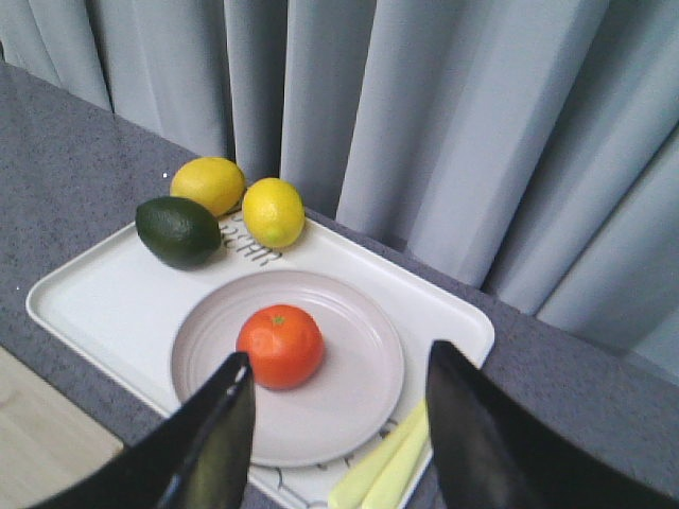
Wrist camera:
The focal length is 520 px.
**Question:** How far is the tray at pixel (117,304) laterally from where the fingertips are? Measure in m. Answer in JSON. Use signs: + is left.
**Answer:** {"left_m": 0.211}

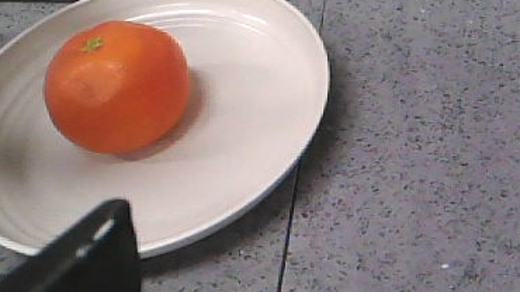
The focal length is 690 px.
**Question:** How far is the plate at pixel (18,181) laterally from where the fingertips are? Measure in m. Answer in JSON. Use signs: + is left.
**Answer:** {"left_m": 0.180}

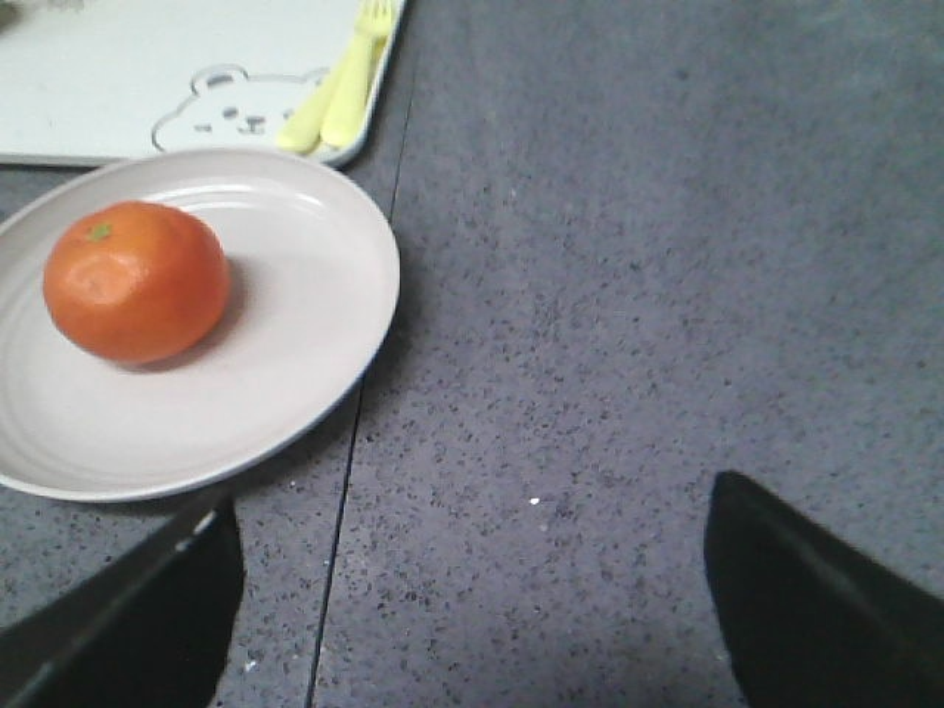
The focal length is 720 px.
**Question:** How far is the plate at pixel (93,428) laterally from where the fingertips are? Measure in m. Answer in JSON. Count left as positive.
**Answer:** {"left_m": 0.158}

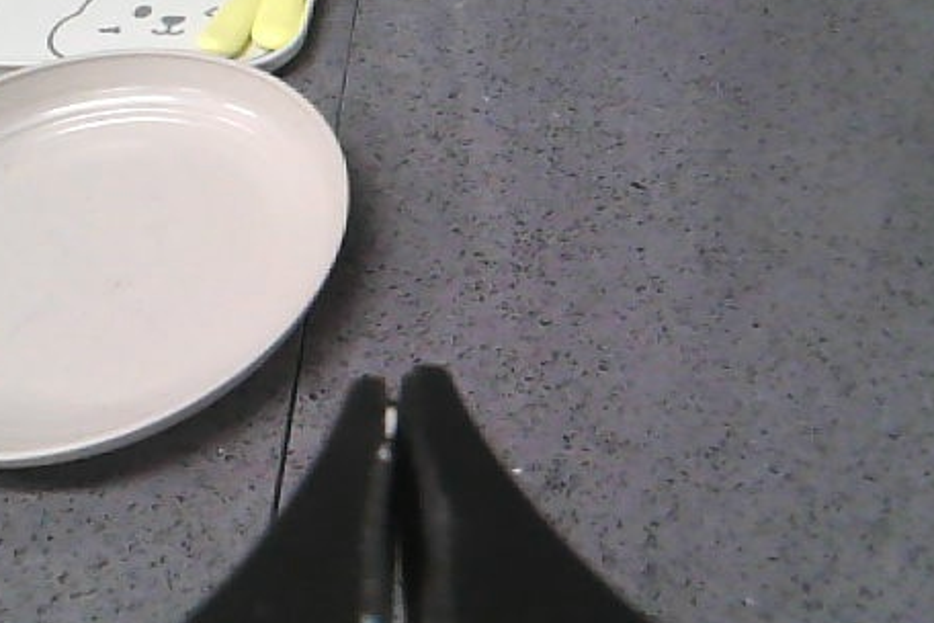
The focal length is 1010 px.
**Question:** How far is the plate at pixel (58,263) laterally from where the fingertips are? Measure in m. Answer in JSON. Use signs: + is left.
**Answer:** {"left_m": 0.132}

